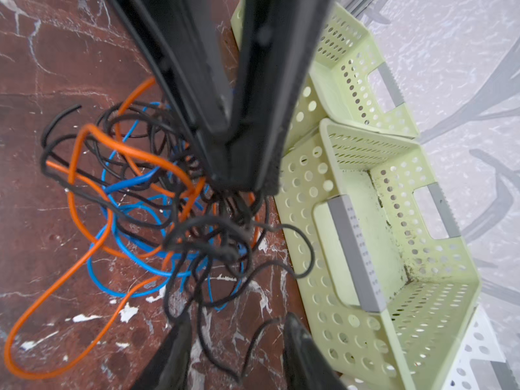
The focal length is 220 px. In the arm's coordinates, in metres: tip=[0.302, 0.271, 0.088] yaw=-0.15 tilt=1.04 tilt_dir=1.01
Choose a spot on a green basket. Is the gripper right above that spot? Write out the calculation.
Green basket: pixel (393, 347)
Going straight down, the gripper lands at: (174, 315)
Offset right in the picture ≈ 0.124 m
Offset up in the picture ≈ -0.016 m
Picture right, in the arm's axes = (cos(yaw), sin(yaw)) = (cos(-0.15), sin(-0.15)) = (0.989, -0.149)
Picture up, in the arm's axes = (-sin(yaw), cos(yaw)) = (0.149, 0.989)
Move = offset right · picture right + offset up · picture up = 0.124 · (0.989, -0.149) + (-0.016) · (0.149, 0.989) = (0.120, -0.034) m
Goal = tip + move = (0.302, 0.271) + (0.120, -0.034) = (0.422, 0.237) m
Distance to move = √(0.120² + (-0.034)²) = 0.125 m
Lined up (within 0.02 m)? 0.125 ≥ 0.02, so no
